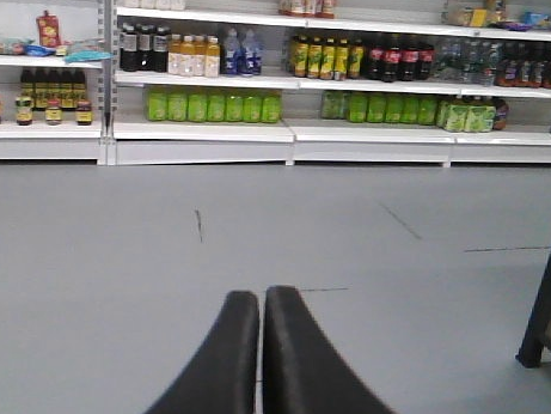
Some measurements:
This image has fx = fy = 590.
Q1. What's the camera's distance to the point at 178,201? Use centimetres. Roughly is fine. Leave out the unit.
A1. 242

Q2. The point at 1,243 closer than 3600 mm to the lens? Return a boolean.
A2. true

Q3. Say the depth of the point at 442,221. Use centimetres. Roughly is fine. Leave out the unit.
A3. 250

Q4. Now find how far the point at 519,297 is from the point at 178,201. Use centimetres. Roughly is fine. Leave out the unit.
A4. 131

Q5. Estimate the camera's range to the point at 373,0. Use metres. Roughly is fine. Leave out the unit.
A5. 3.07

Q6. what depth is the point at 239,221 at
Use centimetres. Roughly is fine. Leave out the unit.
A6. 231

